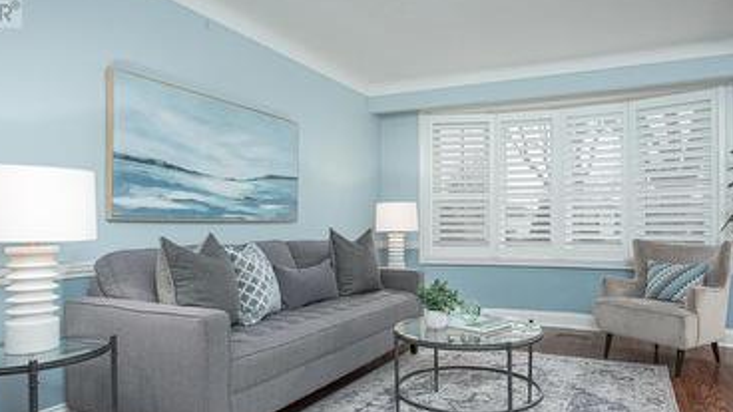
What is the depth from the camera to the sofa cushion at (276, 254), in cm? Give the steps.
Edges: (256, 242), (296, 267)
Real size across the view ~ 32.9 cm
Apparent size = sqrt((296 - 256)**2 + (267 - 242)**2) = 47 px
Focal length ~ 490 px
Depth = focal length * real size / apparent size = 490 * 32.9 / 47 = 343.0 cm
